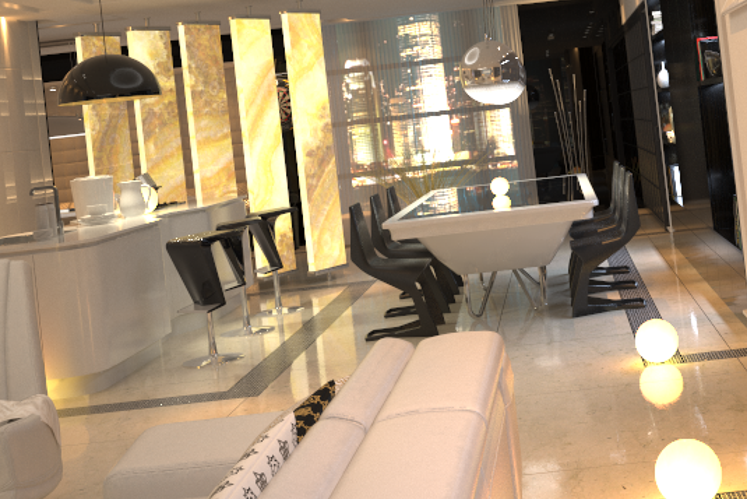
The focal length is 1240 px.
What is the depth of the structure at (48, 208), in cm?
757.9
